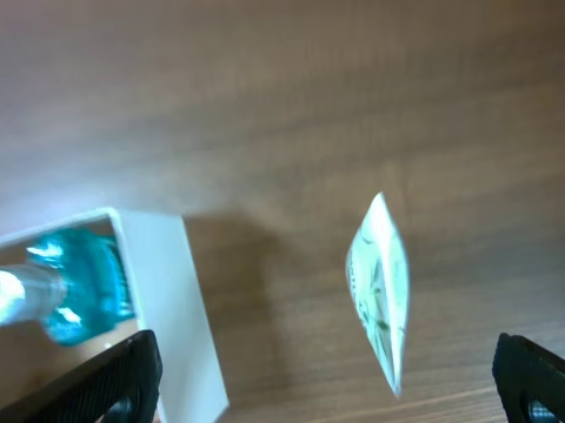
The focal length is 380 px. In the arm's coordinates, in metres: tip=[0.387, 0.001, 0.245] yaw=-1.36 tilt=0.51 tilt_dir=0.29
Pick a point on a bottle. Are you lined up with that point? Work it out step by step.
Bottle: at (64, 289)
Where the gripper would land: (350, 270)
Offset right in the picture: about -0.170 m
Offset up in the picture: about -0.004 m
Picture right, in the arm's axes = (cos(yaw), sin(yaw)) = (cos(-1.36), sin(-1.36)) = (0.209, -0.978)
Picture up, in the arm's axes = (-sin(yaw), cos(yaw)) = (0.978, 0.209)
Move = offset right * picture right + offset up * picture up = -0.170 * (0.209, -0.978) + (-0.004) * (0.978, 0.209) = (-0.039, 0.165) m
Target = tip + move = (0.387, 0.001) + (-0.039, 0.165) = (0.348, 0.166) m
Distance to move = sqrt((-0.039)^2 + 0.165^2) = 0.170 m
Lined up (within 0.02 m)? 0.170 >= 0.02, so no
